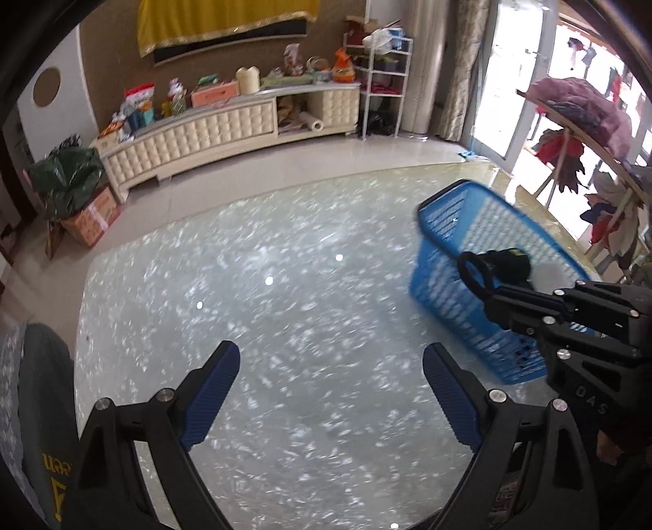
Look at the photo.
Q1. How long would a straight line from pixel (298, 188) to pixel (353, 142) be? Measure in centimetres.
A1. 131.6

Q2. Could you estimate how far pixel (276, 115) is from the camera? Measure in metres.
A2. 1.271

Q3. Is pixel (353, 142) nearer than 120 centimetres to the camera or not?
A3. no

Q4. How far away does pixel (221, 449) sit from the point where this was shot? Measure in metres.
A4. 0.206

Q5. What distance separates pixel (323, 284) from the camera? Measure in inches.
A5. 13.5

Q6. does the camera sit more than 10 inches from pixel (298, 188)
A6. yes

